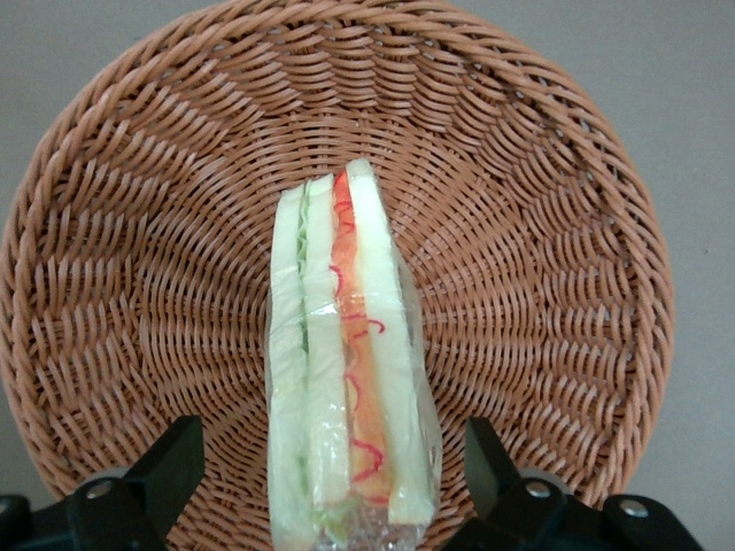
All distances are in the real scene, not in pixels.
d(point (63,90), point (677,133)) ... 324 millimetres
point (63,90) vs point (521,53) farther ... point (63,90)
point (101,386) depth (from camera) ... 223 millimetres
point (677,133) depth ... 234 millimetres
